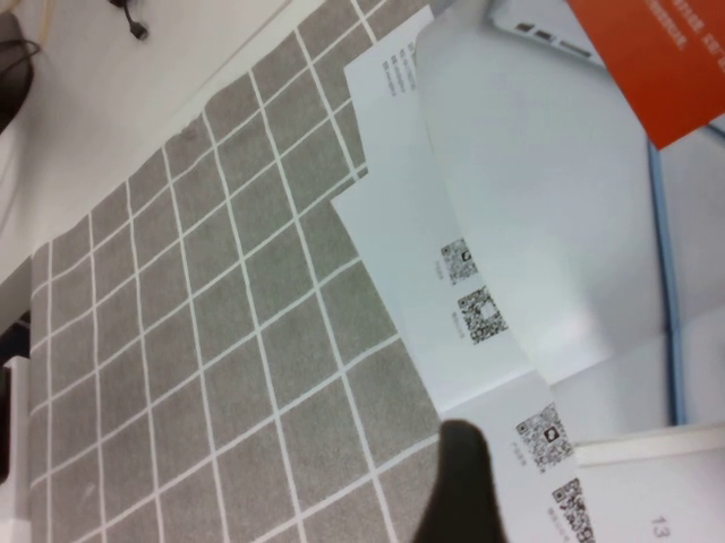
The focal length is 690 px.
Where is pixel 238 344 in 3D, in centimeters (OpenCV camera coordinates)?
(-6.1, 2.8, 34.3)

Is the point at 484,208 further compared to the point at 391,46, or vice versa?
the point at 391,46

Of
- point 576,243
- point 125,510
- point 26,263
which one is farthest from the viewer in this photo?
point 26,263

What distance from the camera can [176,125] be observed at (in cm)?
47.3

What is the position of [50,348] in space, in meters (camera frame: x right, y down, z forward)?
(-0.199, 0.039, 0.445)

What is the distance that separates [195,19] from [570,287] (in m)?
0.398

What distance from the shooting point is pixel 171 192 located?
1.431 feet

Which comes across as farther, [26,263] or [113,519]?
[26,263]

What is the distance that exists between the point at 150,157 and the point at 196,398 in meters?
0.200

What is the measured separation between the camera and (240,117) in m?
0.423

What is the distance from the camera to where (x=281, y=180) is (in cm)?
37.4

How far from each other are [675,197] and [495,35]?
0.293 feet

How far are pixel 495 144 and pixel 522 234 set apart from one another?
0.111ft

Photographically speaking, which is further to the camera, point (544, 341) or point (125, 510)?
point (125, 510)

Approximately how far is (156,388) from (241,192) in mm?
118

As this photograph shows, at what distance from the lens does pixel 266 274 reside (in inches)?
13.84

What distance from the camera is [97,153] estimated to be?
0.531 m

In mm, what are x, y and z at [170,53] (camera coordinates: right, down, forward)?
(-144, -177, 523)

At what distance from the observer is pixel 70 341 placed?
17.15 inches

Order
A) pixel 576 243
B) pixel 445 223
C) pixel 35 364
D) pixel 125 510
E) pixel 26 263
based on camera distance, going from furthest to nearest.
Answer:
pixel 26 263 → pixel 35 364 → pixel 125 510 → pixel 445 223 → pixel 576 243

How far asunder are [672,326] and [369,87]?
0.204 m

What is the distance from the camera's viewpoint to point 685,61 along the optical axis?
7.87 inches

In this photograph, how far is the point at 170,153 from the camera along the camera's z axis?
45.6 cm
